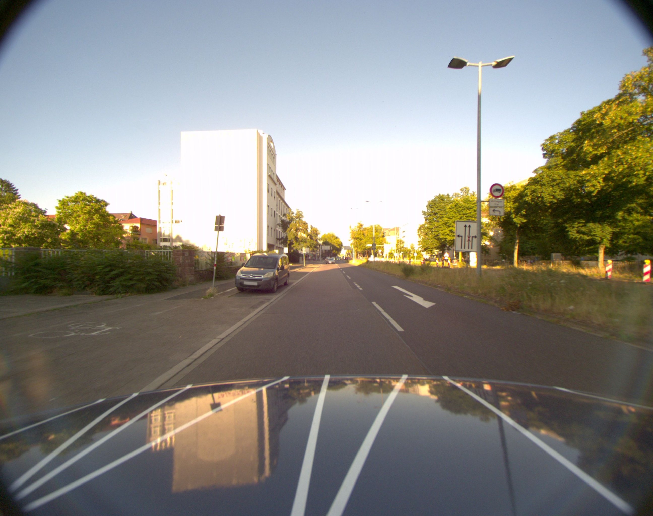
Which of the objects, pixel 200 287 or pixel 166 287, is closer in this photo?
pixel 166 287

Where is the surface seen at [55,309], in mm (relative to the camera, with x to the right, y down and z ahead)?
(-8058, 1437, 6779)

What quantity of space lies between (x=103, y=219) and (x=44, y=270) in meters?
45.8

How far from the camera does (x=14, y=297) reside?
8.18 meters

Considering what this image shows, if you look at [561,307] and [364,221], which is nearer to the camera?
[561,307]

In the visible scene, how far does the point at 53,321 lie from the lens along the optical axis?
223 inches

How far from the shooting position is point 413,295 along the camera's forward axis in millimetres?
9297

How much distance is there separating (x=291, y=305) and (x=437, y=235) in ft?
173

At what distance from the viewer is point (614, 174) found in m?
15.4

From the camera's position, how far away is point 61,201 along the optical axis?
131ft

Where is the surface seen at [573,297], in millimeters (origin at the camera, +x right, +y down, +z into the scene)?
(6300, 936, 5875)

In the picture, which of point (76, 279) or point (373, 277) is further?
point (373, 277)

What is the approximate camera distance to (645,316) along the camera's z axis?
14.7 feet

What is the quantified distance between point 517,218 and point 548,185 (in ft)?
15.5

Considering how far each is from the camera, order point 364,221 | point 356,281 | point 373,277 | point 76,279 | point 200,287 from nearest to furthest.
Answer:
1. point 76,279
2. point 200,287
3. point 356,281
4. point 373,277
5. point 364,221

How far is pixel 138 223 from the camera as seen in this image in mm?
64072

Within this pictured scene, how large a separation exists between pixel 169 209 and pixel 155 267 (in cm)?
4432

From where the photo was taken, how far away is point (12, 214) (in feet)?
136

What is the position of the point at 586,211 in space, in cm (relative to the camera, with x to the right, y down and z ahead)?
(2245, -427, 1988)

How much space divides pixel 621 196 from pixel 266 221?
38224 mm

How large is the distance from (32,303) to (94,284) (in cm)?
151

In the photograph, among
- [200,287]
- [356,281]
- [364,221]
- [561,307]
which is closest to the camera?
[561,307]

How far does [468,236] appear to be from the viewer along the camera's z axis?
38.8 ft
